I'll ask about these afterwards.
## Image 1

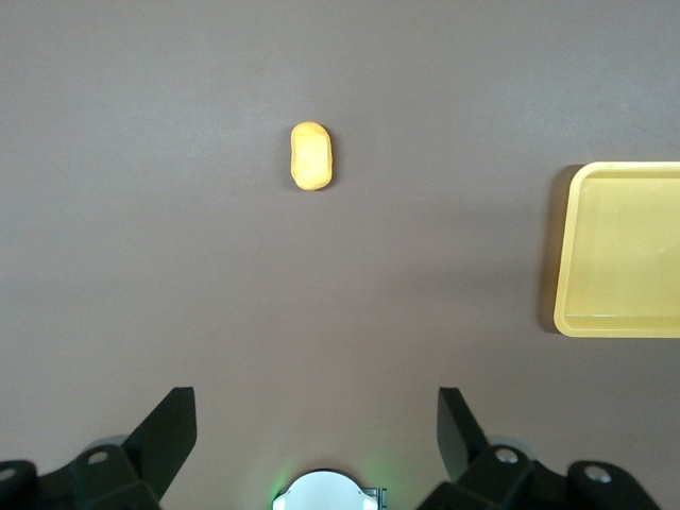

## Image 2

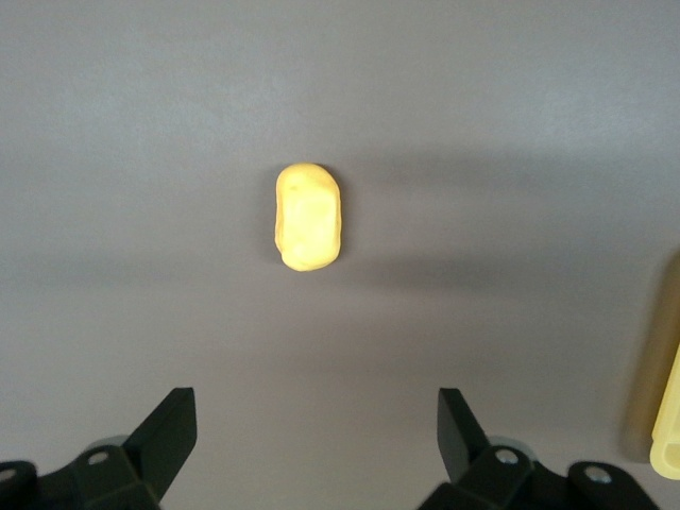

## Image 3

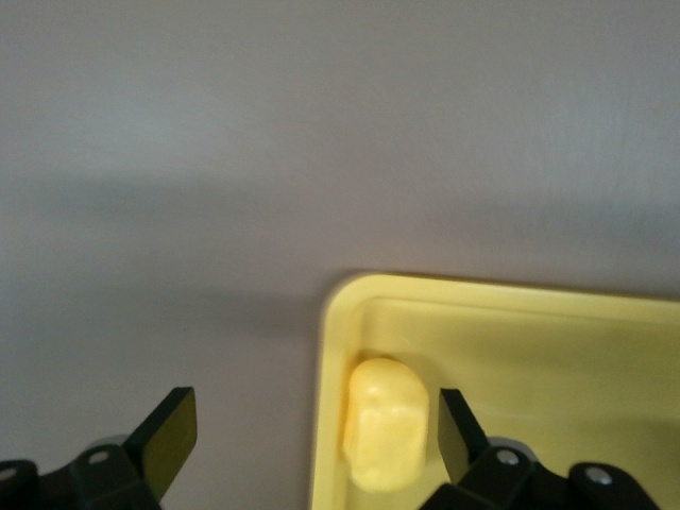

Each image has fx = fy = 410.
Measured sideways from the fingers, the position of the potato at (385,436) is 0.037m right.
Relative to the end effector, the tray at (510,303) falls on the right.
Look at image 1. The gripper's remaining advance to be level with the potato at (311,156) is 0.398m.
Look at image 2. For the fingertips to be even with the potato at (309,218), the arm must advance 0.160m.
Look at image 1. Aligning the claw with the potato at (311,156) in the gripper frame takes 0.032m left and 0.164m up.
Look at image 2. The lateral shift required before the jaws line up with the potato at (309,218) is 0.016m left.
